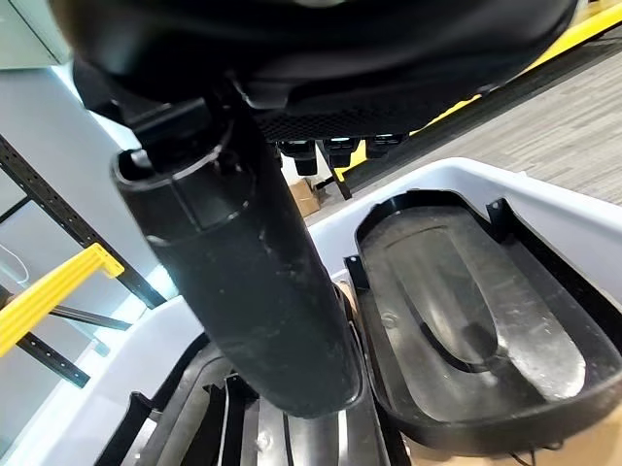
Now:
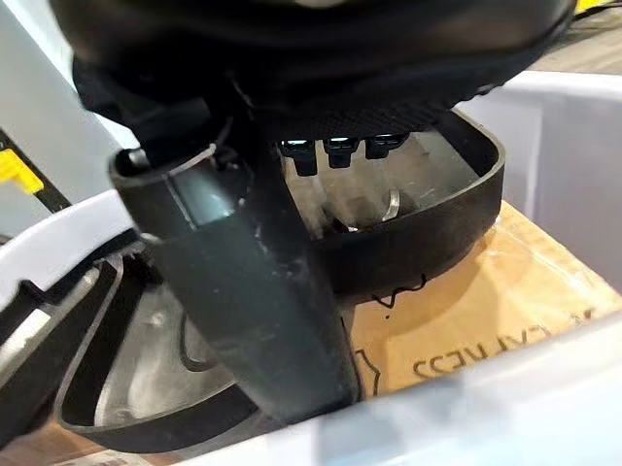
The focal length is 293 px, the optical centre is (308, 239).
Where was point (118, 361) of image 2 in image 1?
out of view
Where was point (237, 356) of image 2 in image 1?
on the gripper
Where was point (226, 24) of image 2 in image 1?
on the gripper
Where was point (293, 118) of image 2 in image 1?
on the gripper
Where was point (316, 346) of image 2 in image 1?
on the gripper
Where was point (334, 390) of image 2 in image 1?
on the gripper
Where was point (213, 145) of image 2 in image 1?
on the gripper
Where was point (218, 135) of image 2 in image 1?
on the gripper
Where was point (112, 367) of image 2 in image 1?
out of view
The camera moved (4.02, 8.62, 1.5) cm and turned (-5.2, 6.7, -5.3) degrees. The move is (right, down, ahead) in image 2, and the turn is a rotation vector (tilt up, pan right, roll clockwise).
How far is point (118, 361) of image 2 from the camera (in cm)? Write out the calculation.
In image 1: out of view, so can't triangulate
Estimated depth ≈ 18.3 cm
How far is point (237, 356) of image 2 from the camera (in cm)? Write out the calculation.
In image 1: it moves with the camera, so can't triangulate
Estimated depth ≈ 7.5 cm
